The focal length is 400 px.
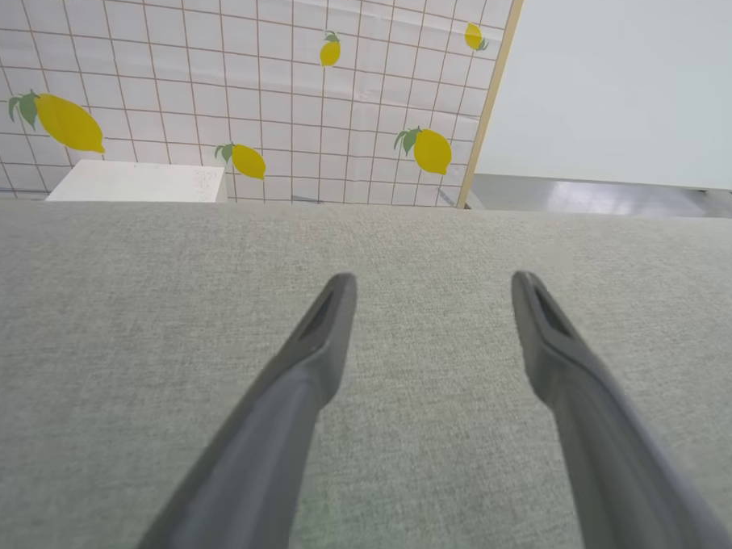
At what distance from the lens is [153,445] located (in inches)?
4.95

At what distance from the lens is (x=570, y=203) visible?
3.287 ft

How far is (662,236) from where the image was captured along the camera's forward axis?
28.6cm

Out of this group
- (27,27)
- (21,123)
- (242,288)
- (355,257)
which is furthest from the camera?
(21,123)

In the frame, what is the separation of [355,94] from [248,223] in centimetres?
49.6

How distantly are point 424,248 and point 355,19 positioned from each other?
1.648ft

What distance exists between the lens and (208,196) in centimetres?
62.5

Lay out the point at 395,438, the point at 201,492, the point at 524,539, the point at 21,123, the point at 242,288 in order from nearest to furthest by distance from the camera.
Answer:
the point at 201,492
the point at 524,539
the point at 395,438
the point at 242,288
the point at 21,123

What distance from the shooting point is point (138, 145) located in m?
0.65

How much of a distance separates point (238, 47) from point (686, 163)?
1.24 metres

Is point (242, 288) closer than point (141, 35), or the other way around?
point (242, 288)

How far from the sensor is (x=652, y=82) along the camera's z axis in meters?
0.88

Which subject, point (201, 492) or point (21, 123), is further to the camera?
point (21, 123)

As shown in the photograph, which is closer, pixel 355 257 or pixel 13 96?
pixel 355 257

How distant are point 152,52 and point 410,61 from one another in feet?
1.22

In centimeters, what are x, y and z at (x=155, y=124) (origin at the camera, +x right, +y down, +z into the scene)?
(-32.0, -23.0, 63.6)

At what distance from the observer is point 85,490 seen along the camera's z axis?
115 mm

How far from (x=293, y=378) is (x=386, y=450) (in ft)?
0.21

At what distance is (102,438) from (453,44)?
674mm

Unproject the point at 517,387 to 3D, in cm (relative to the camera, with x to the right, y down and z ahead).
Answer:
(6.0, 4.5, 15.4)

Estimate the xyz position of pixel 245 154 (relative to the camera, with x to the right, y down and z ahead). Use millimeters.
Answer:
(-199, -201, 685)

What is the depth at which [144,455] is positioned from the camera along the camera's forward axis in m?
0.12

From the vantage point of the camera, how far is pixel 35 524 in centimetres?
10.7
